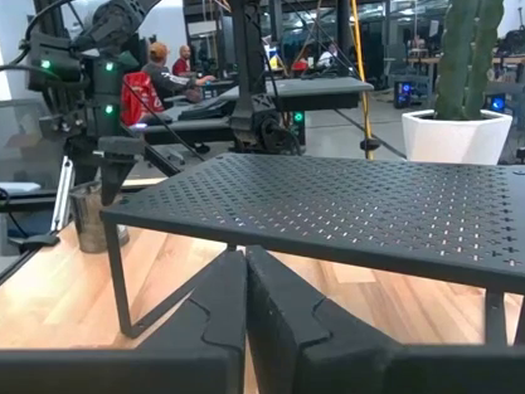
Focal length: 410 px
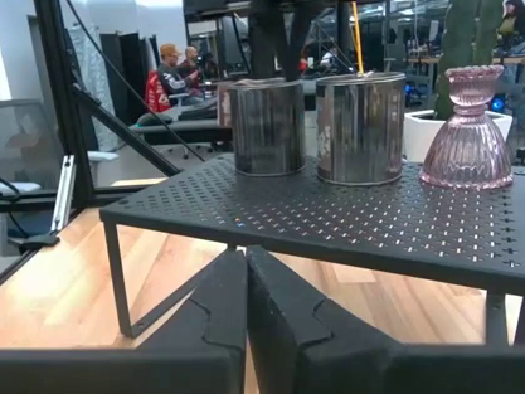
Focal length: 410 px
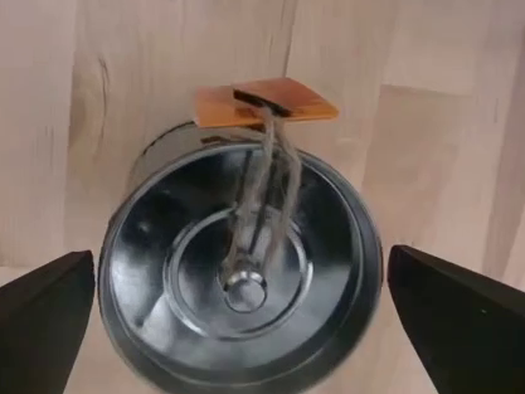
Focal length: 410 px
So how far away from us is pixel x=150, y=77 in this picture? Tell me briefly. Measured from the camera, pixel x=150, y=77 is 17.2 centimeters away.
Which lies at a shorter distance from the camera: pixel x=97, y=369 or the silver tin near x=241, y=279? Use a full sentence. Between pixel x=97, y=369 and the silver tin near x=241, y=279, the one more in the foreground is the silver tin near x=241, y=279.
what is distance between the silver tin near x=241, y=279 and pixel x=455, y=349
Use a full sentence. The straight-line distance between the silver tin near x=241, y=279 and pixel x=455, y=349 is 4.9 centimeters.
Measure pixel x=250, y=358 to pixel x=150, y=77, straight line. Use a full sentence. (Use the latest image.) A straight line from pixel x=250, y=358 to pixel x=150, y=77 would be 12.1 centimeters long.
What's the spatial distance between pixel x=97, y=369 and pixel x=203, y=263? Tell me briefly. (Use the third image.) As the crow flies, pixel x=97, y=369 to pixel x=203, y=263 is 13.2 centimeters.
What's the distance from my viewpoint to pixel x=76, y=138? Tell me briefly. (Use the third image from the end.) Measured from the camera, pixel x=76, y=138 is 56.2 centimeters away.
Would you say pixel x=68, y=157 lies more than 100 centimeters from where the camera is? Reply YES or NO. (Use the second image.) NO
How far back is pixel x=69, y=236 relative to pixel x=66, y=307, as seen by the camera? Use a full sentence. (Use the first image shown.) Pixel x=69, y=236 is more remote from the camera than pixel x=66, y=307 by 19.8 centimeters.
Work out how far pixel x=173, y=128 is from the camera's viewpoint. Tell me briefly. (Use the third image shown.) Looking through the camera, pixel x=173, y=128 is about 17.8 centimeters away.
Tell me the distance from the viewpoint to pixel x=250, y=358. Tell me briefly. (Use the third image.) Pixel x=250, y=358 is at a depth of 11.7 centimeters.
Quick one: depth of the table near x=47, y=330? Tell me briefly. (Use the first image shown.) The table near x=47, y=330 sits 40.6 centimeters from the camera.
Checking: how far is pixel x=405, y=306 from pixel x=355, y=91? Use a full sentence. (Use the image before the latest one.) Measured in 3D, the distance from pixel x=405, y=306 to pixel x=355, y=91 is 22.7 centimeters.
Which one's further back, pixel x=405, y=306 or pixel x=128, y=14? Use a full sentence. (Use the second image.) Of the two, pixel x=405, y=306 and pixel x=128, y=14, the farther is pixel x=128, y=14.
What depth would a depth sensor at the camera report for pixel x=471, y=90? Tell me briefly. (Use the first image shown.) The range from the camera to pixel x=471, y=90 is 62.2 centimeters.
